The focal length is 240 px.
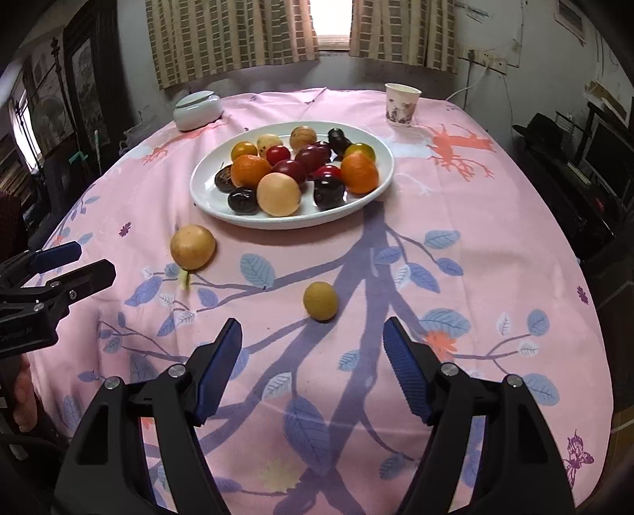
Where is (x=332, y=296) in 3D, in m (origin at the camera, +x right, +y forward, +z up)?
(0.013, 0.171, -0.027)

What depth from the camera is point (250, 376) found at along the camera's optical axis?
0.153 m

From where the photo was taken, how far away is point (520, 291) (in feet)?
0.542

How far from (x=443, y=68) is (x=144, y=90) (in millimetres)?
1717

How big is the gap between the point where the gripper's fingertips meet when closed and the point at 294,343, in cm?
4.8

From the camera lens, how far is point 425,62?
67.7cm

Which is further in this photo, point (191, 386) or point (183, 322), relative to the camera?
point (183, 322)

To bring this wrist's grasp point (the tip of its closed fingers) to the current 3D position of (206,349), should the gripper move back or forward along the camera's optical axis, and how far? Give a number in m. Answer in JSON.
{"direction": "back", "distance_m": 0.042}

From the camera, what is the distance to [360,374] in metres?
0.150

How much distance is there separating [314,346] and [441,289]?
0.375 ft

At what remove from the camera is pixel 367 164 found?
0.782 ft

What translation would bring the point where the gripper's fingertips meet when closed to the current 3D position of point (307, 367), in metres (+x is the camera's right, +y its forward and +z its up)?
(-0.005, 0.027, -0.038)

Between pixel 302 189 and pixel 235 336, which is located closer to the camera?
pixel 235 336

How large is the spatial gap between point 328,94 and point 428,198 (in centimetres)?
50.9

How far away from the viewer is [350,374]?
0.494 ft

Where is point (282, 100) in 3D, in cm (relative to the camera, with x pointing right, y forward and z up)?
(-8.7, 57.0, 44.2)

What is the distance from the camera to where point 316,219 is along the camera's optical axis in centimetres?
20.8

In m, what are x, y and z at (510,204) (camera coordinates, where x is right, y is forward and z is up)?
(0.259, 0.238, 0.072)

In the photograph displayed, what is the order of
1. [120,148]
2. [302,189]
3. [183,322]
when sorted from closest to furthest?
[183,322] → [302,189] → [120,148]

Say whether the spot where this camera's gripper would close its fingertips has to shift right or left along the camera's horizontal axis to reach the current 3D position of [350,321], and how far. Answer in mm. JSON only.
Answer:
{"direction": "right", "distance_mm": 26}

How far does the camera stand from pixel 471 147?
1.094 feet

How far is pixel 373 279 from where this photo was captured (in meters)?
0.199

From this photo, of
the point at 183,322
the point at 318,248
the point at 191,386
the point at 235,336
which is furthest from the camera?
the point at 318,248

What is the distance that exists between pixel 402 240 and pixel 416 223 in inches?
1.28

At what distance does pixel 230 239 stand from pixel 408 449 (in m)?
0.239

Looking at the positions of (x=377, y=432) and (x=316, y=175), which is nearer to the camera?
(x=377, y=432)

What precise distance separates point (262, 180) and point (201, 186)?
99 millimetres
